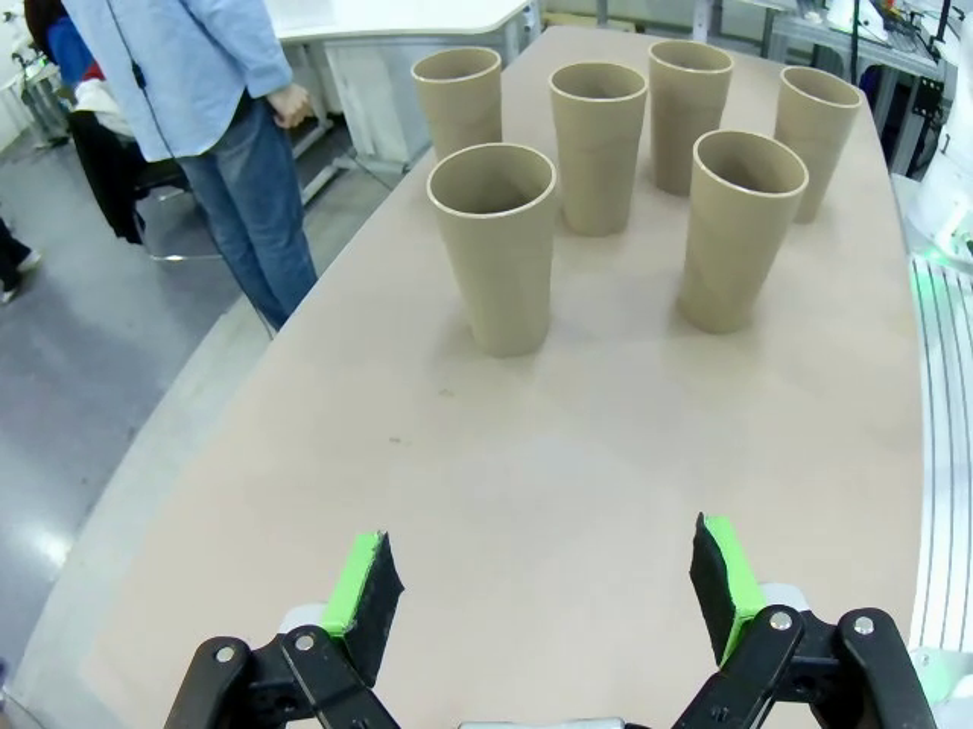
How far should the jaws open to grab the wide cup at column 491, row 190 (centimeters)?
7.4 cm.

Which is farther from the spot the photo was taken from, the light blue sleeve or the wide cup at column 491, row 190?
The light blue sleeve.

